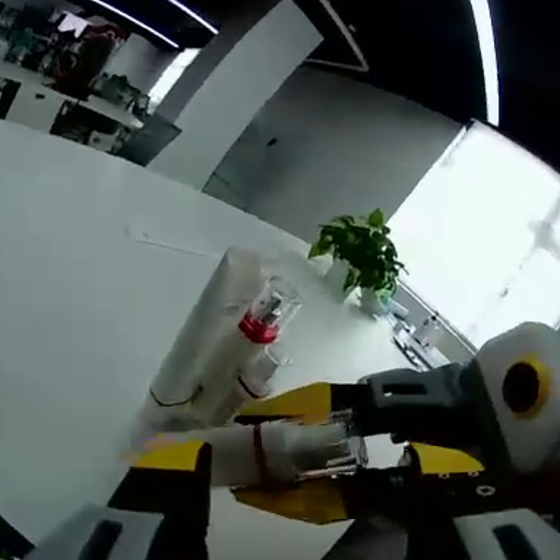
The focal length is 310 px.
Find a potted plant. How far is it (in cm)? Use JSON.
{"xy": [360, 246], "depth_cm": 118.2}
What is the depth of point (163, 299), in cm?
42.4
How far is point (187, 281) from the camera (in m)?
0.520
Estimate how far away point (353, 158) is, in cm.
287.3
